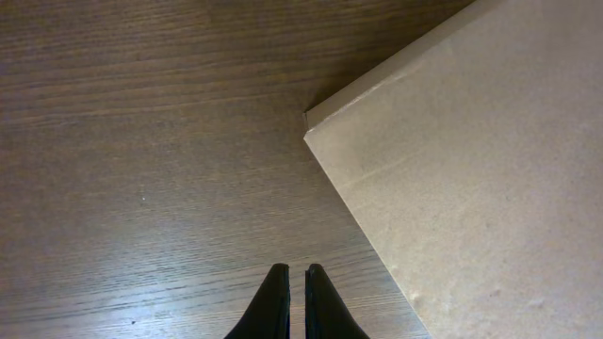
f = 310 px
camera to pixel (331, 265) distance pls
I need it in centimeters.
about 25.6cm
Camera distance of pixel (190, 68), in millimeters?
about 214mm
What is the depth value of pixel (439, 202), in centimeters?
about 13.6cm
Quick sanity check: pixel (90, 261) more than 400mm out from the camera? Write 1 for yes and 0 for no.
0
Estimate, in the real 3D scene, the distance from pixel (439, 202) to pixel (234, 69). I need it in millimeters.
about 159mm
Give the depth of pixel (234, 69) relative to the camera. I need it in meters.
about 0.214m
